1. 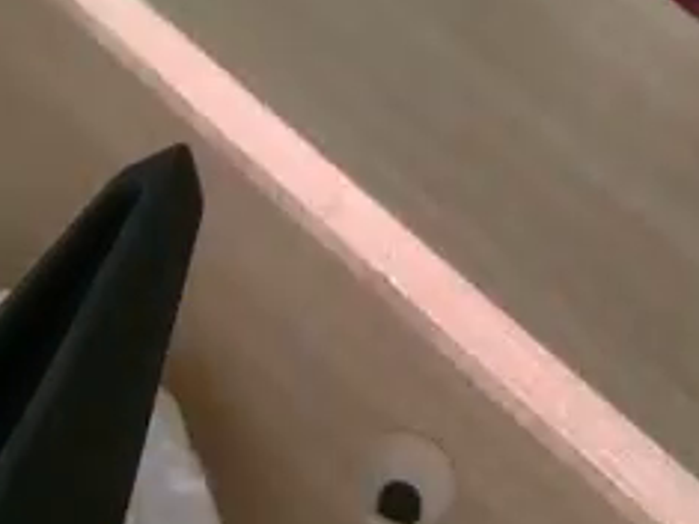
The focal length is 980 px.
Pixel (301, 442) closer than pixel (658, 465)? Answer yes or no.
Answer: No
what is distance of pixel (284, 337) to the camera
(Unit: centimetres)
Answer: 60.9 centimetres
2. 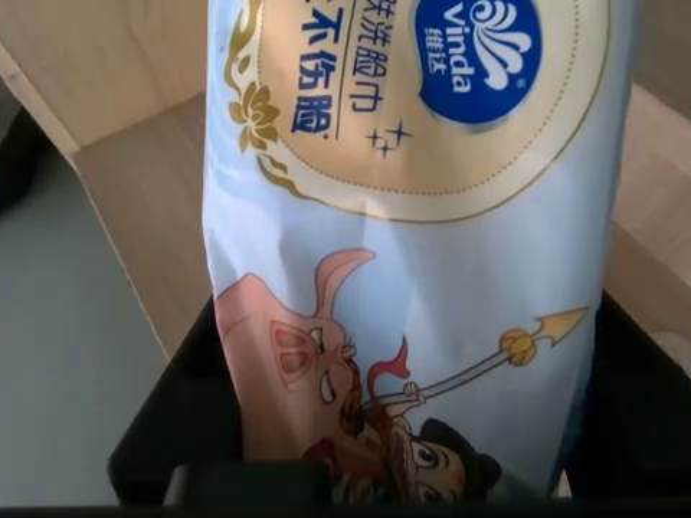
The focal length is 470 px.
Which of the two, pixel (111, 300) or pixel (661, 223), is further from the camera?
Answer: Pixel (111, 300)
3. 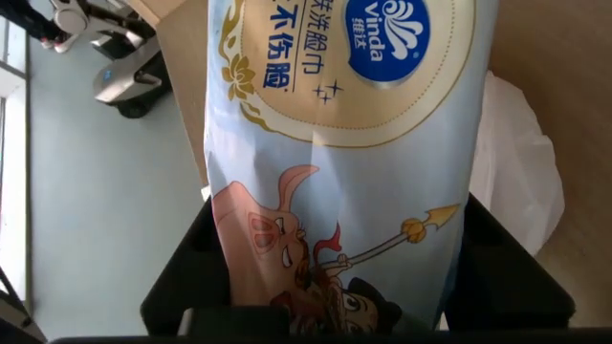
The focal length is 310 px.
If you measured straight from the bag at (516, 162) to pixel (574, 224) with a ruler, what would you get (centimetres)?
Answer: 7.5 centimetres
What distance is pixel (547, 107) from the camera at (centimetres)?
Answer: 29.5 centimetres
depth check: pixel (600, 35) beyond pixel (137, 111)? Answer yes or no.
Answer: No
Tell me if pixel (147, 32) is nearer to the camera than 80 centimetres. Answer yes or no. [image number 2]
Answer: Yes
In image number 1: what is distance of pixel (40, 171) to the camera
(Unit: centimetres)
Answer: 65.7 centimetres
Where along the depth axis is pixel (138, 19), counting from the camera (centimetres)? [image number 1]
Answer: 36.6 centimetres
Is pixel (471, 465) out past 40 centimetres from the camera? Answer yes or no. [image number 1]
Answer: Yes
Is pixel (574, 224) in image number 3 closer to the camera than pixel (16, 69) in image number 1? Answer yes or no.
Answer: Yes
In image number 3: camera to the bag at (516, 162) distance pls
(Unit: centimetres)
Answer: 24.3 centimetres
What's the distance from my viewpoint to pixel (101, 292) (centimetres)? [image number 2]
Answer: 129.3 centimetres
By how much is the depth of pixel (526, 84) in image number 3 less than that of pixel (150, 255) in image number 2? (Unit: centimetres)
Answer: 20.0 centimetres
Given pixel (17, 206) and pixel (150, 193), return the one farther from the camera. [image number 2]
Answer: Pixel (17, 206)
